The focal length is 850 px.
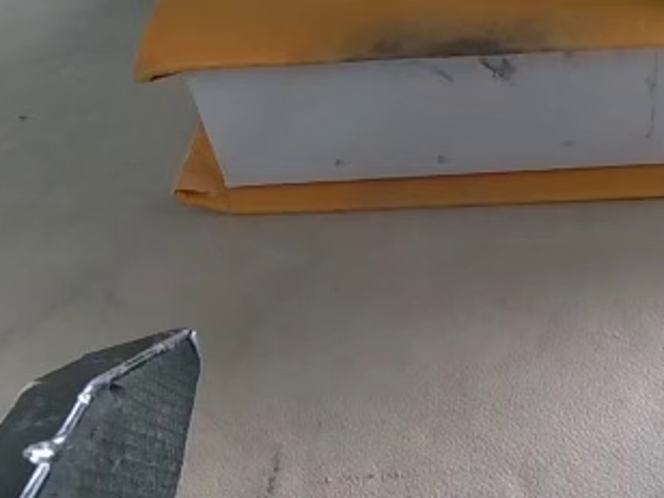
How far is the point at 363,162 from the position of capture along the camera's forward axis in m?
0.134

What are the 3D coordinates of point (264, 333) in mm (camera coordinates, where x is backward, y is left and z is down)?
(-127, 10, 12)

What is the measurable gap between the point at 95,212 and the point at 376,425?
68mm

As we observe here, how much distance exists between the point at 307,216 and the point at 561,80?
1.88 inches

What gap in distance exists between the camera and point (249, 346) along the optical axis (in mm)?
126

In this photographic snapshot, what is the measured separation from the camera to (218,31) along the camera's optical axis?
125mm

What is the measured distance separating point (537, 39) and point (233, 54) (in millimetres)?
42

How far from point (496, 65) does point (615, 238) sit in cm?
3.3

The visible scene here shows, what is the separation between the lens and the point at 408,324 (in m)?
0.123

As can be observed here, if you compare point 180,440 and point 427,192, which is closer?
point 180,440

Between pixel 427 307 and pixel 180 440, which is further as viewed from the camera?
pixel 427 307

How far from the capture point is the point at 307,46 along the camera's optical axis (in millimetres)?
120

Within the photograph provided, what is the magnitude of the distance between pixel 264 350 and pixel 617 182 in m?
0.060

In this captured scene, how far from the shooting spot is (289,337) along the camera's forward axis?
0.126 metres

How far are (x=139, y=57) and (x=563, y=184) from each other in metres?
0.066

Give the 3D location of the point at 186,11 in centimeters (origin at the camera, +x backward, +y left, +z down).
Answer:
(-13.0, 2.1, -3.5)

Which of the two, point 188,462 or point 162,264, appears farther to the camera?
point 162,264

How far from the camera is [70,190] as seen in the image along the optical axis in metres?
0.157

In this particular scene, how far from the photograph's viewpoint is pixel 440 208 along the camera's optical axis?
5.44 inches

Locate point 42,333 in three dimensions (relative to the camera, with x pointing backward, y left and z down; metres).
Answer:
(-0.135, 0.044, 0.013)

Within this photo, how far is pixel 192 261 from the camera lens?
14.0 centimetres
